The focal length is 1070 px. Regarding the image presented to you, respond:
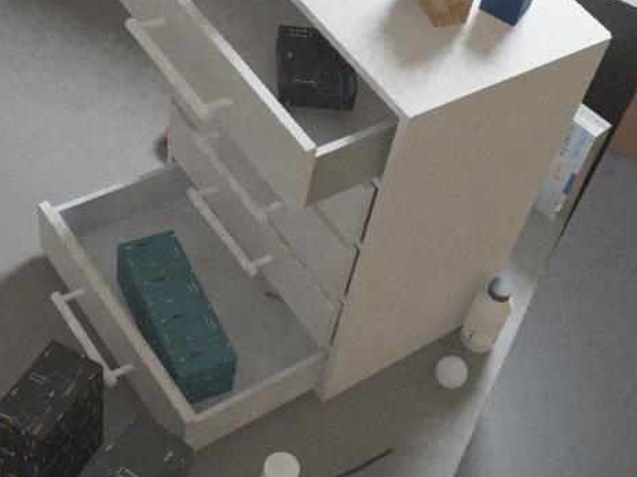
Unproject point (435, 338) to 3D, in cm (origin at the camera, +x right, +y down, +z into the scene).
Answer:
(15.2, 13.1, 138.6)

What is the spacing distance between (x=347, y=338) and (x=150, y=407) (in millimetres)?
240

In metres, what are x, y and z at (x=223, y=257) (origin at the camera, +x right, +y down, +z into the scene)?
(-0.123, 0.025, 1.404)

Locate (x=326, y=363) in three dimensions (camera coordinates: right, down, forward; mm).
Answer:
(10, 148, 1274)

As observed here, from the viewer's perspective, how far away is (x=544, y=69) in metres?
1.013

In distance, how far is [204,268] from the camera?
1388 millimetres

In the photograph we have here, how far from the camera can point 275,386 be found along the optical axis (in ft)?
4.048

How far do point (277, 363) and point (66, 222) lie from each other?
0.315 metres

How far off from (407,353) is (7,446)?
0.505 m

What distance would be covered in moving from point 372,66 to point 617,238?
5.592 ft

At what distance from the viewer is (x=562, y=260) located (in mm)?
2453

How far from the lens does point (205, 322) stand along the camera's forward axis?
1.249 metres

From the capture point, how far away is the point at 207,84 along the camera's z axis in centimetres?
101.1

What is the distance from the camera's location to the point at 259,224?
1.237 metres

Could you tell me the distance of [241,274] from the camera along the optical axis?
4.566 feet

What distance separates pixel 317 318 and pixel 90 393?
257 millimetres

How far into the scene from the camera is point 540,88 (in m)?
1.038

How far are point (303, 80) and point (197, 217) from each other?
45.1cm
